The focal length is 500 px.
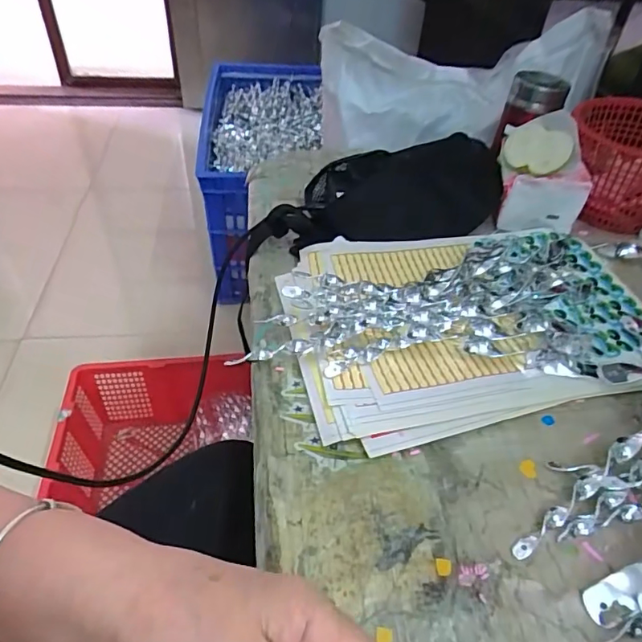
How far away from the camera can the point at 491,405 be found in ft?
1.422

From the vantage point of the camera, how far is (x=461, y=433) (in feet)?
1.372

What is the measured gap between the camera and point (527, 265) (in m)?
0.559

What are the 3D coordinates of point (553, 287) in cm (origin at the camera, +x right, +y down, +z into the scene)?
(24.3, -3.5, 52.1)

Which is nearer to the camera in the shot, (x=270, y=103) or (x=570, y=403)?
(x=570, y=403)

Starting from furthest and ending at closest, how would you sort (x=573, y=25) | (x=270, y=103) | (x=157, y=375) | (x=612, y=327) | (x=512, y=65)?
(x=270, y=103) → (x=157, y=375) → (x=512, y=65) → (x=573, y=25) → (x=612, y=327)

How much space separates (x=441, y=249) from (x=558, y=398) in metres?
0.221

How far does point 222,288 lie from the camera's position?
1439 millimetres

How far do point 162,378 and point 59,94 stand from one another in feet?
6.481

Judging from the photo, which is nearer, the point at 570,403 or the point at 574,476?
the point at 574,476

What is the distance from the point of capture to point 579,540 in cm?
36.0

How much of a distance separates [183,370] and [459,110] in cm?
73.1

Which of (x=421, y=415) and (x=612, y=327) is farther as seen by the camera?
(x=612, y=327)

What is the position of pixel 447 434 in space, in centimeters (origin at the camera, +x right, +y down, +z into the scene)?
(10.6, 9.5, 41.6)

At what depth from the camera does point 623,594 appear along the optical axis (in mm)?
329

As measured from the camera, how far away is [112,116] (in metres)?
2.320

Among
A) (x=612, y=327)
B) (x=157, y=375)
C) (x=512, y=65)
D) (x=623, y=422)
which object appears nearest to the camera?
(x=623, y=422)

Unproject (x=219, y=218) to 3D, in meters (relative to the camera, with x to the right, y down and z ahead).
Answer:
(-0.255, -0.257, 1.252)

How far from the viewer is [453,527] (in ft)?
1.192

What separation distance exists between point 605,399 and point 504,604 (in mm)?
220

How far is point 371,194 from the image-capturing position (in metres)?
0.600

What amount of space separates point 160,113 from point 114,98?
284 millimetres

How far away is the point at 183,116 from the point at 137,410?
5.822ft
